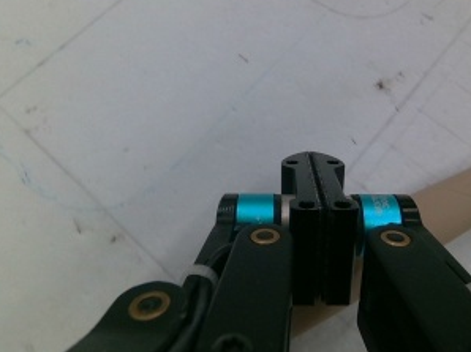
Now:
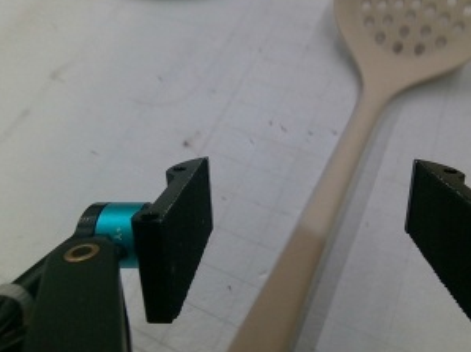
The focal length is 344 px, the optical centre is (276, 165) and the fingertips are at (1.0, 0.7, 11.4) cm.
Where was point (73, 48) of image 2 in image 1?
out of view
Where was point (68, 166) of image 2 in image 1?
[206, 68]
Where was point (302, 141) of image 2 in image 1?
out of view
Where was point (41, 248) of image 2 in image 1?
[155, 176]
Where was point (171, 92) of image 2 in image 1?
[366, 1]
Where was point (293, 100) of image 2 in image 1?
out of view
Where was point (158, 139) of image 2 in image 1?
[341, 66]
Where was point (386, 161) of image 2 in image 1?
out of view
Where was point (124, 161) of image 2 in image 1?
[286, 84]
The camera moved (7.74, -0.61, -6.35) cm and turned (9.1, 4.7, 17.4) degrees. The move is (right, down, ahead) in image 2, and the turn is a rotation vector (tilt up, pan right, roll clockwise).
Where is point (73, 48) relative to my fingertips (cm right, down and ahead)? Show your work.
Match in image 1: out of view, so can't triangulate
Estimated depth: about 25.4 cm
Right of the camera: about -15.2 cm
Down from the camera: about -8.8 cm
From the fingertips = (right, down, depth) - fingertips = (-15.2, -8.8, 25.4) - (1.0, 0.7, 11.4) = (-16.2, -9.5, 14.0) cm
Would the fingertips close on that exact spot? no
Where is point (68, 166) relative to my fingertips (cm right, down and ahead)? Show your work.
Match in image 1: (206, 68)
Lens distortion: small
Without the rotation = (206, 68) rotated by (-9.1, -4.7, -17.4) degrees = (161, 152)
Disparity in x = 161 - 68 = 93 px
Pixels from centre = 161 - 276 = -115 px
Depth = (focal length * move right - pixels from centre * move ahead) / disparity = (344 * 7.74 - (-115) * (-6.35)) / 93 = (2662.56 - 730.25) / 93 = 1932.31 / 93 = 20.8 cm
Right of the camera = (x - centre x) * depth / focal length = (68 - 276) * 20.8 / 344 = -12.6 cm
Down from the camera = (y - centre y) * depth / focal length = (166 - 165) * 20.8 / 344 = 0.1 cm
From the fingertips = (right, down, depth) - fingertips = (-12.6, 0.1, 20.8) - (1.0, 0.7, 11.4) = (-13.6, -0.6, 9.4) cm
Would the fingertips close on that exact spot? no
